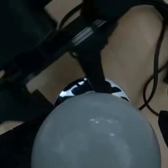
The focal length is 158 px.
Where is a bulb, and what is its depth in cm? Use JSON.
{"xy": [96, 135], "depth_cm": 6.7}
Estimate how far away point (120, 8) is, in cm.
11.1
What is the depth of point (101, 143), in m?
0.07
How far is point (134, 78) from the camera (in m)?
0.20
